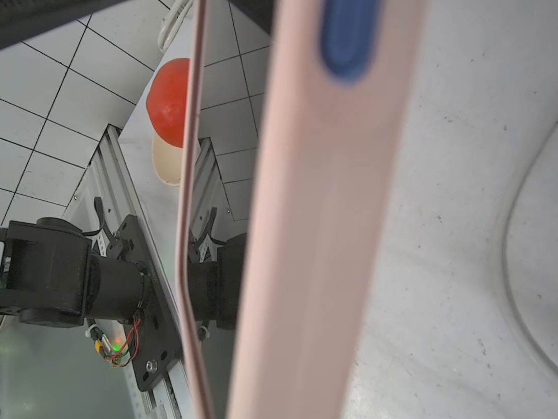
range to the spot at pixel (505, 418) ... 0.174 m
nearest pick (the spot at pixel (505, 247), the spot at pixel (480, 26)) ... the spot at pixel (505, 247)
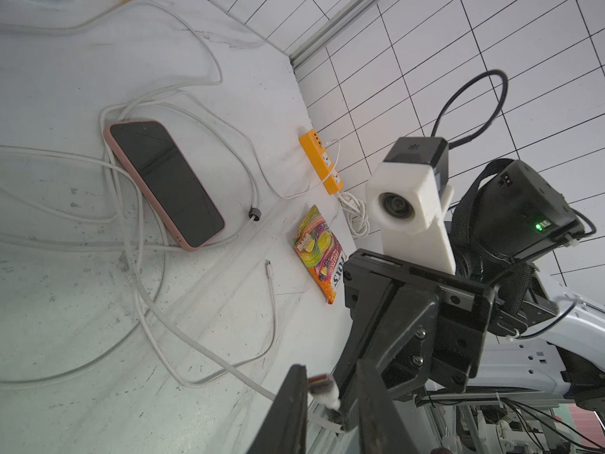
range to the spot at pixel (252, 136) ... 0.486 m
nearest pick (the spot at pixel (311, 239), the spot at pixel (520, 224)) ... the spot at pixel (520, 224)
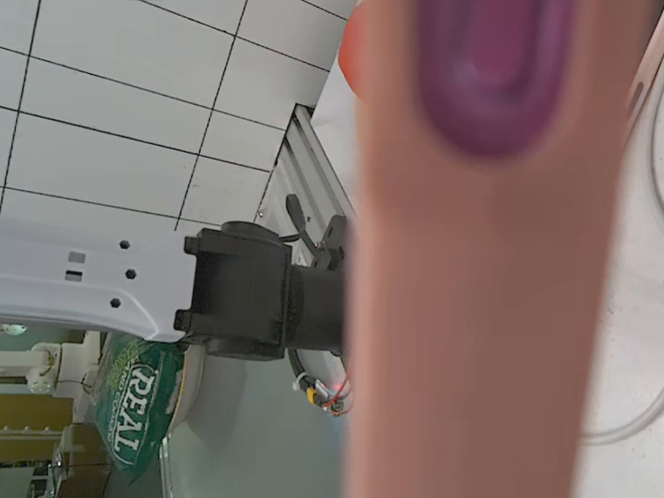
range to the spot at pixel (212, 452) ... 0.792 m
nearest pick (the spot at pixel (81, 15), the spot at pixel (663, 208)) ... the spot at pixel (663, 208)
